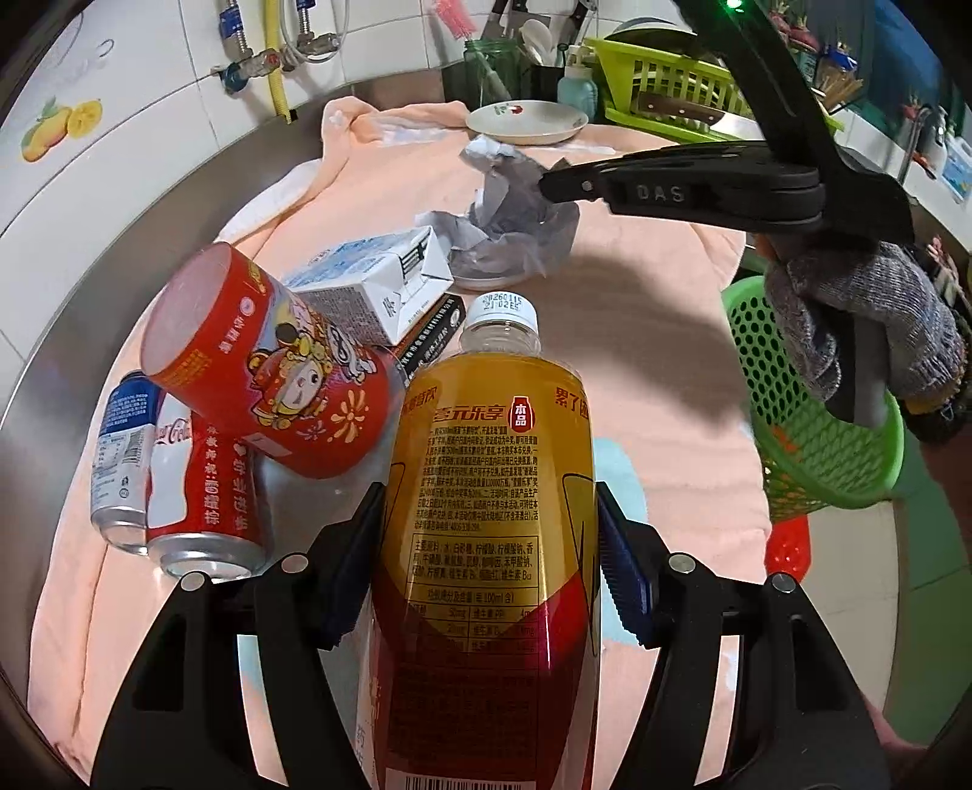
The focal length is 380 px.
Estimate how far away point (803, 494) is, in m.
0.225
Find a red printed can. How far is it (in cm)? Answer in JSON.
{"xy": [237, 347], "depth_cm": 10.0}
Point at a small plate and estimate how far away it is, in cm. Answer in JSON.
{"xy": [528, 121], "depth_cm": 47.9}
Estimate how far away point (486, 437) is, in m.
0.093
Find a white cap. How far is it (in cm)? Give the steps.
Pixel: (497, 305)
Edges: (468, 308), (535, 313)
Size in the image = √((535 - 468)² + (313 - 308)²) = 67 px
Physical size ≈ 2.6 cm
Depth = focal length × physical size / size in the image = 380 × 2.6 / 67 = 14.7 cm
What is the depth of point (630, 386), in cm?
21.1
